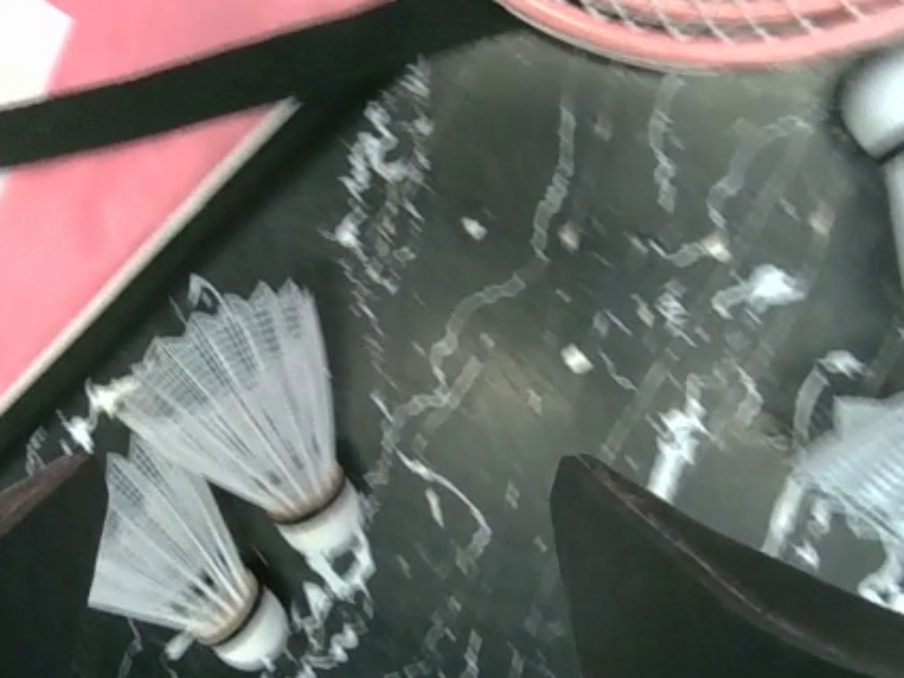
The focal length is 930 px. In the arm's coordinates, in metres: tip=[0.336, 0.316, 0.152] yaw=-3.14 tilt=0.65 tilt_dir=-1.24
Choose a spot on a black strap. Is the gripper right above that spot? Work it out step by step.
Black strap: at (325, 60)
Where the gripper would land: (437, 313)
Offset right in the image ≈ -0.031 m
Offset up in the image ≈ 0.072 m
Image right, in the arm's axes = (cos(yaw), sin(yaw)) = (cos(-3.14), sin(-3.14)) = (-1.000, -0.002)
Image up, in the arm's axes = (-sin(yaw), cos(yaw)) = (0.002, -1.000)
Move = offset right × image right + offset up × image up = -0.031 × (-1.000, -0.002) + 0.072 × (0.002, -1.000) = (0.031, -0.072) m
New position = tip + move = (0.336, 0.316) + (0.031, -0.072) = (0.367, 0.244) m
Length of the move = √(0.031² + (-0.072)²) = 0.078 m
Lined up (within 0.02 m)? 0.078 ≥ 0.02, so no
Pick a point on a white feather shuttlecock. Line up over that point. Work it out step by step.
White feather shuttlecock: at (224, 401)
Where the gripper would land: (437, 313)
Offset right in the image ≈ -0.053 m
Offset up in the image ≈ -0.019 m
Image right, in the arm's axes = (cos(yaw), sin(yaw)) = (cos(-3.14), sin(-3.14)) = (-1.000, -0.002)
Image up, in the arm's axes = (-sin(yaw), cos(yaw)) = (0.002, -1.000)
Move = offset right × image right + offset up × image up = -0.053 × (-1.000, -0.002) + (-0.019) × (0.002, -1.000) = (0.053, 0.019) m
New position = tip + move = (0.336, 0.316) + (0.053, 0.019) = (0.389, 0.335) m
Length of the move = √(0.053² + 0.019²) = 0.056 m
Already lined up (within 0.02 m)? 0.056 ≥ 0.02, so no
